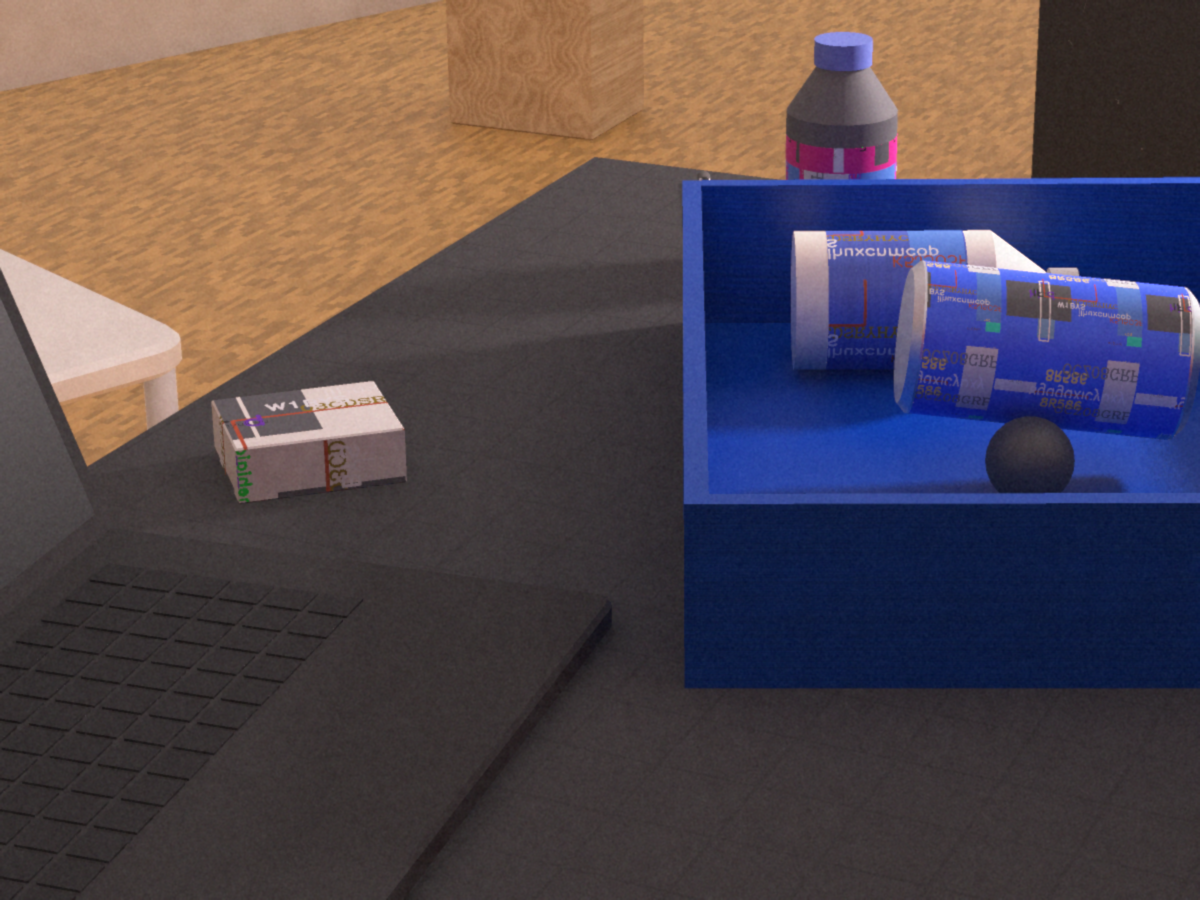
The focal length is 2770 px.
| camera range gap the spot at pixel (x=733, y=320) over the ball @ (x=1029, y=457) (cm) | 23.5 |
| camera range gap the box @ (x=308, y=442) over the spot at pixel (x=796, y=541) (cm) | 18.7 |
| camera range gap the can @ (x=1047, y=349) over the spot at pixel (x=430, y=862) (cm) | 24.6 |
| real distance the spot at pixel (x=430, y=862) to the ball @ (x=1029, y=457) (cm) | 36.2 |
